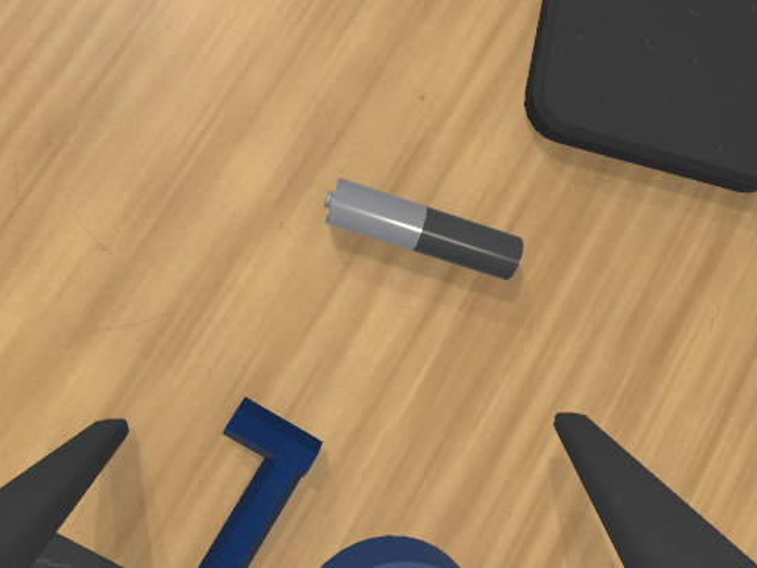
<question>How far are you from the hex key? Measure from the fingertips. In centimeters, please. Leave out the unit.</question>
<answer>2.7</answer>
<question>Give me the side offset to the battery, measured from the fingertips. In centimeters, please. Leave out the unit. Count right as positive.</question>
<answer>1.7</answer>
<question>Which way should I jog the tool to line it up with pixel (742, 215), left or right?</question>
<answer>right</answer>
<question>gripper cam: up or down to line up with pixel (382, 305)?</question>
<answer>up</answer>
<question>From the tips of the fingers, how far forward along the approach axis is the battery? In centimeters, please. Leave out the unit.</question>
<answer>1.8</answer>
<question>In the gripper's frame, where vertically is the battery compared with the gripper's line of pointing? In centimeters, please. Leave out the unit. Use signs: + is up.</question>
<answer>3.7</answer>
<question>Tell me how far the end effector's fingertips are from pixel (648, 457). In centimeters, please. Leave out the unit.</question>
<answer>7.8</answer>
